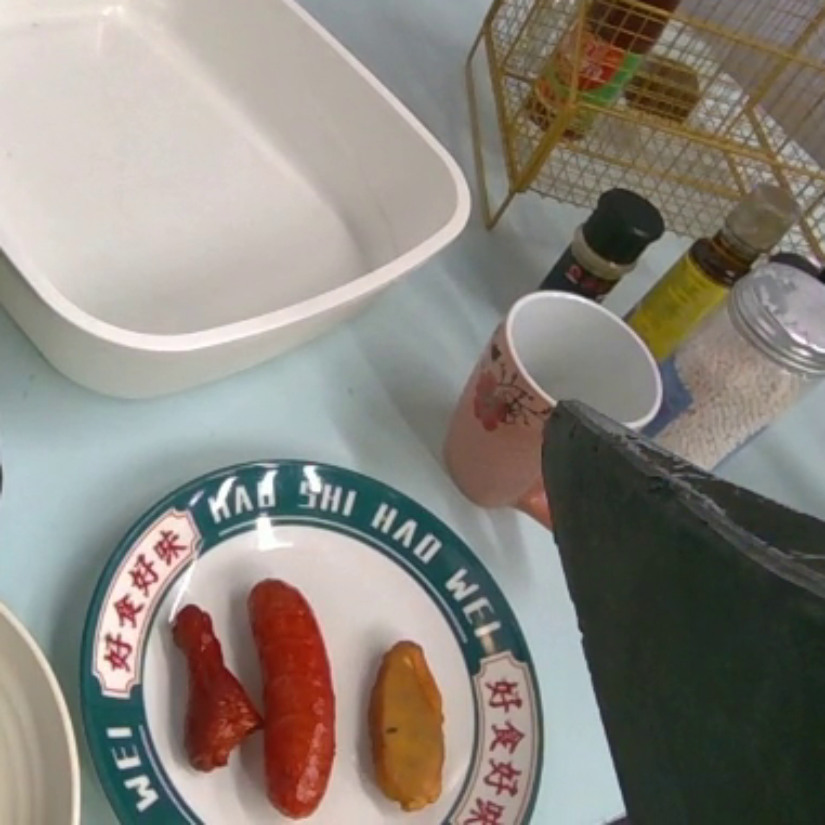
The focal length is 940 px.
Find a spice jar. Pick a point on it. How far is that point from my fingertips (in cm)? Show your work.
Where the fingertips would meet: at (269, 426), depth ≈ 14.9 cm
Spice jar: at (774, 343), depth ≈ 43.1 cm
Forward = object depth - fingertip depth = 43.1 - 14.9 = 28.2 cm
Right of the fingertips ≈ 23.2 cm
Down from the fingertips ≈ -0.2 cm
Total distance = √(forward² + right² + down²) = √(28.2² + 23.2² + (-0.2)²) = 36.5 cm
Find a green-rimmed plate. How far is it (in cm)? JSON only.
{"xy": [289, 520], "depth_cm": 44.3}
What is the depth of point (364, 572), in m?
0.44
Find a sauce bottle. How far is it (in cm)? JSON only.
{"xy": [600, 50], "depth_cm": 63.7}
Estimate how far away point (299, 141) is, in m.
0.63
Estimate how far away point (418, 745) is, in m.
0.38
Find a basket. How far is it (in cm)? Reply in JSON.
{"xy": [791, 122], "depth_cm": 89.3}
